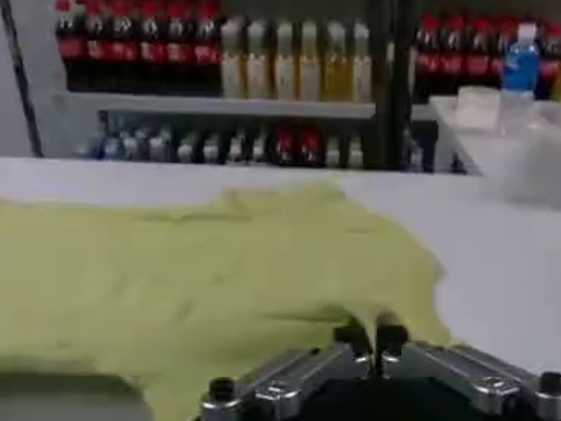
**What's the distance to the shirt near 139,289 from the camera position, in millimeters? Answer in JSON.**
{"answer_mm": 476}

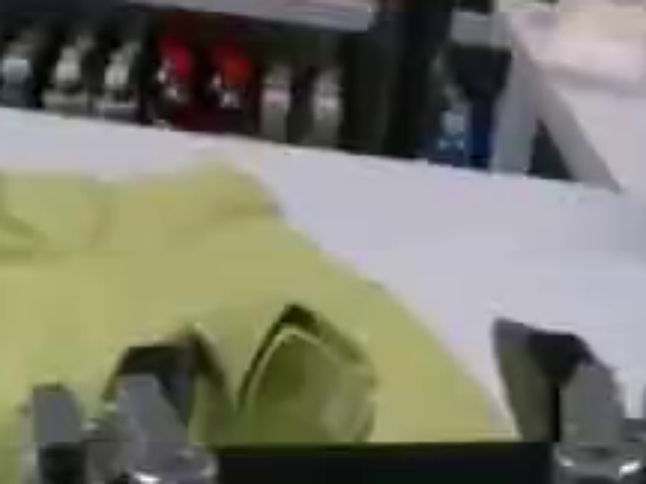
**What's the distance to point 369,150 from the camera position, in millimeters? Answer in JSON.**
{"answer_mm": 1337}

